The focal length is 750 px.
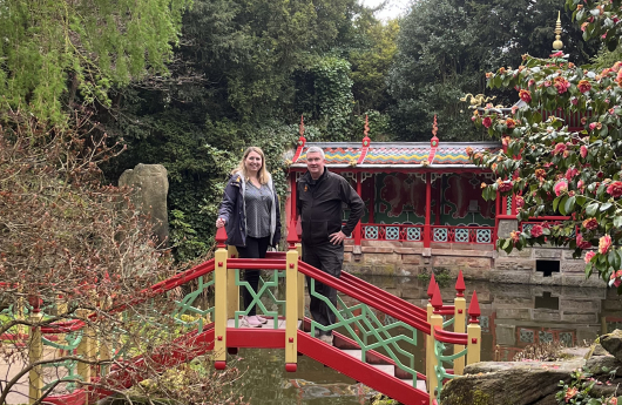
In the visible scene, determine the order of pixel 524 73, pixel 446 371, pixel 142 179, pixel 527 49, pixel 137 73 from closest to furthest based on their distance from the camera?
pixel 524 73
pixel 446 371
pixel 137 73
pixel 142 179
pixel 527 49

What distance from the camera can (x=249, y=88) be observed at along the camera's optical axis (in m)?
21.1

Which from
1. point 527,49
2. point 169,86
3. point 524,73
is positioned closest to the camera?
point 524,73

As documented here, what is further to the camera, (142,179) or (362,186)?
(362,186)

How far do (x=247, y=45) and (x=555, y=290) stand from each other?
33.2ft

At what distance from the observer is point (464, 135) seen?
2342cm

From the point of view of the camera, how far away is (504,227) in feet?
63.5

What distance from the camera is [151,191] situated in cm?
1591

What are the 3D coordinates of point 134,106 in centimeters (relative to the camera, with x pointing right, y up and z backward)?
(-457, 249, -1926)

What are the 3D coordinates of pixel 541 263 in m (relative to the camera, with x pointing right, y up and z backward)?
(5.68, -1.52, -19.03)

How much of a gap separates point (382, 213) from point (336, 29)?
270 inches

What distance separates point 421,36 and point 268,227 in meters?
19.1

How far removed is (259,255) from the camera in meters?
6.83

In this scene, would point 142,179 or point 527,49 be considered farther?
point 527,49

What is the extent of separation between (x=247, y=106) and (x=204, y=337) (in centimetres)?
1491

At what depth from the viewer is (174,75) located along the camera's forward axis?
19.7 metres

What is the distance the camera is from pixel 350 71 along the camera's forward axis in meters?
25.5

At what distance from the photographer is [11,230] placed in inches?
190

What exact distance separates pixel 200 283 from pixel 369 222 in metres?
14.6

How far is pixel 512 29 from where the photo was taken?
23.3 m

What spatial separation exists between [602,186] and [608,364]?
6.00ft

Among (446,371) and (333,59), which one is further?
(333,59)

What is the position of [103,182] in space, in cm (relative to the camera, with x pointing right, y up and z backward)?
(-500, 49, -1787)
